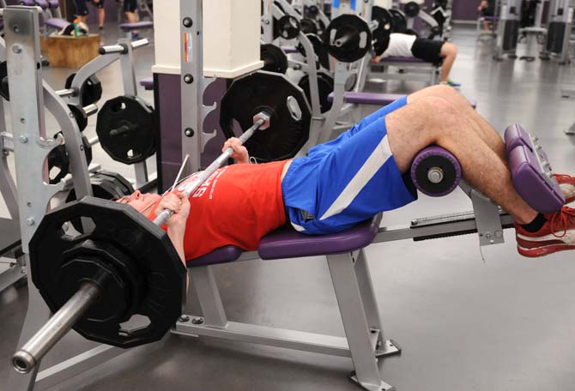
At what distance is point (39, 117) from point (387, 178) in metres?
0.85

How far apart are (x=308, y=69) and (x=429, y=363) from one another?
2684 mm

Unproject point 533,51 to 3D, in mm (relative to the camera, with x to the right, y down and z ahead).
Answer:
(3620, -2117, 9031)

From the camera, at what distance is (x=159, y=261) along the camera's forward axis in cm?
115

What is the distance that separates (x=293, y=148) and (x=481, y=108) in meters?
3.26

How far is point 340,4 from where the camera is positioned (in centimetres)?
450

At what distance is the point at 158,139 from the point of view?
271 centimetres

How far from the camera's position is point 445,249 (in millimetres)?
2533

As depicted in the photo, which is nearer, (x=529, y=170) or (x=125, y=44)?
(x=529, y=170)

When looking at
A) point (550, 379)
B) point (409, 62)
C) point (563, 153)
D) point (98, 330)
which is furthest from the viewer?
point (409, 62)

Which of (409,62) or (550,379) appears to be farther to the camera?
(409,62)

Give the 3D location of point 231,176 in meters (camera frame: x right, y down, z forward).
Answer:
(-0.16, -0.06, 1.75)

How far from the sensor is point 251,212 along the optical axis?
5.52 feet

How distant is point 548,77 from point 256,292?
5.76 m

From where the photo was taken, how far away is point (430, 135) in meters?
1.55

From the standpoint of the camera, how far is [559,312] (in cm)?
204

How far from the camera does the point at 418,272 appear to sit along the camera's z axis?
7.64 ft

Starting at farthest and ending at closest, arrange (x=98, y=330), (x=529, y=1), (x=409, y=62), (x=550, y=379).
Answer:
(x=529, y=1)
(x=409, y=62)
(x=550, y=379)
(x=98, y=330)

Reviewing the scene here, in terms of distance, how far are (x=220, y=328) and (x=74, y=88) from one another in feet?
4.66

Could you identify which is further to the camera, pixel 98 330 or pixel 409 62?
pixel 409 62

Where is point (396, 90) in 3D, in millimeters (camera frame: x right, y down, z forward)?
(1081, -1047, 6109)

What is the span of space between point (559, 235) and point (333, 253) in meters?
0.57

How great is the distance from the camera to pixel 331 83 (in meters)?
4.41
